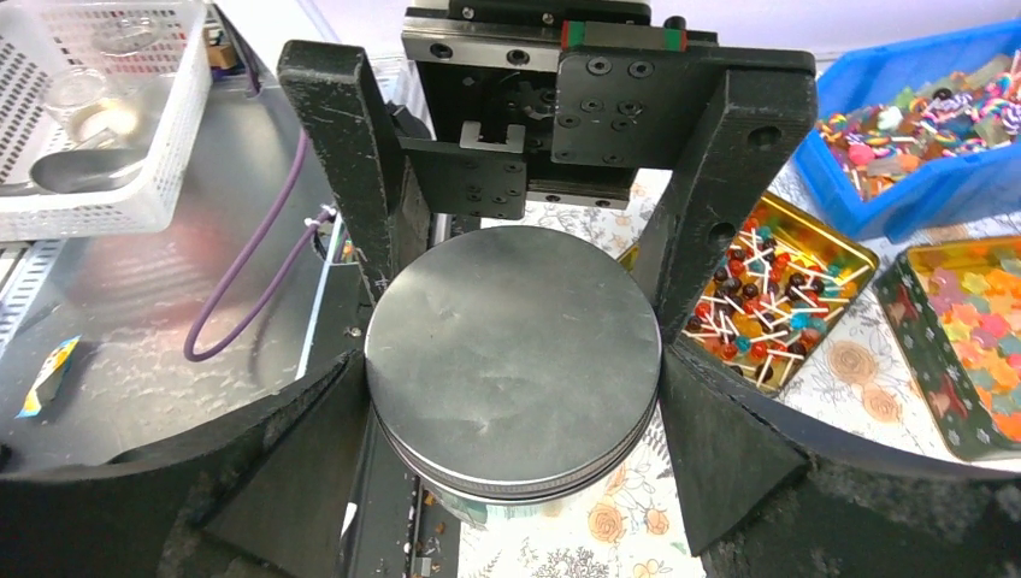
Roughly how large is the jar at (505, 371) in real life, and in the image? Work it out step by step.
Physical size ≈ 8.0 cm
Edge pixels: (394, 448), (634, 283)
Size in the image = √((634 - 394)² + (448 - 283)²) = 291 px
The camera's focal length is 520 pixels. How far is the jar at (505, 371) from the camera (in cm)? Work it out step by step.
Depth = focal length · physical size / size in the image = 520 · 8.0 / 291 = 14.3 cm
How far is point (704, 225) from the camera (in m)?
0.146
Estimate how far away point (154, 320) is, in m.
0.546
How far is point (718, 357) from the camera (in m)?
0.451
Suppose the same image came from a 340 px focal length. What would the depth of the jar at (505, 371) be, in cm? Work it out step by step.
Depth = focal length · physical size / size in the image = 340 · 8.0 / 291 = 9.3 cm
